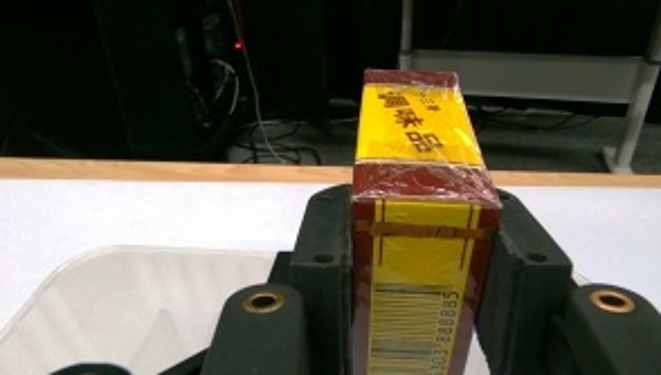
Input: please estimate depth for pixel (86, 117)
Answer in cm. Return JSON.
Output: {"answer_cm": 153.9}
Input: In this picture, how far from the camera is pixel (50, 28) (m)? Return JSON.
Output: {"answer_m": 1.387}
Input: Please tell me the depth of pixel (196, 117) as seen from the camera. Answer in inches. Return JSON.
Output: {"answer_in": 69.1}
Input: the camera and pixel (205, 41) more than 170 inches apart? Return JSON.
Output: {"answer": false}
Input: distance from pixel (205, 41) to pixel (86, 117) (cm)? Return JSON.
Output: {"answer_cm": 58.3}
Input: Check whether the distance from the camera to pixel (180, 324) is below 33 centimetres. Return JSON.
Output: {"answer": true}
